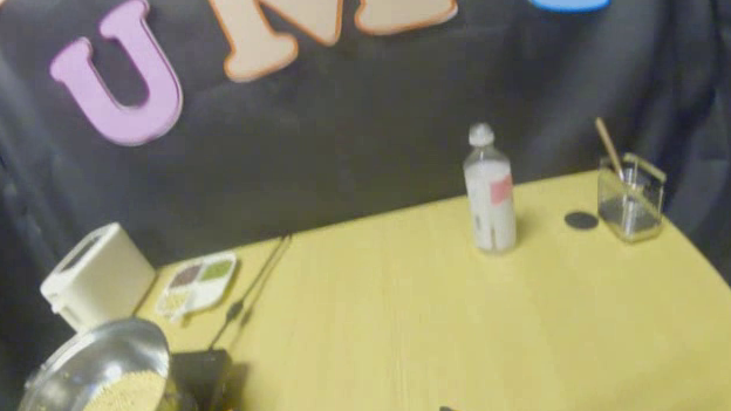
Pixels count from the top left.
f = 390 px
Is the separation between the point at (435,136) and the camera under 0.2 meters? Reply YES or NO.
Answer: NO.
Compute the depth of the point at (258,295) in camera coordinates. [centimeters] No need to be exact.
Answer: 49 centimeters.
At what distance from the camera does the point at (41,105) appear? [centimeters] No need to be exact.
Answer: 51 centimeters.
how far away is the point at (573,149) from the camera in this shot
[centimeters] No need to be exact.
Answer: 56 centimeters.
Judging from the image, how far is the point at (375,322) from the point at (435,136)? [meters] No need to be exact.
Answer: 0.34 meters.
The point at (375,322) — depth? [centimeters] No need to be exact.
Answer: 38 centimeters.
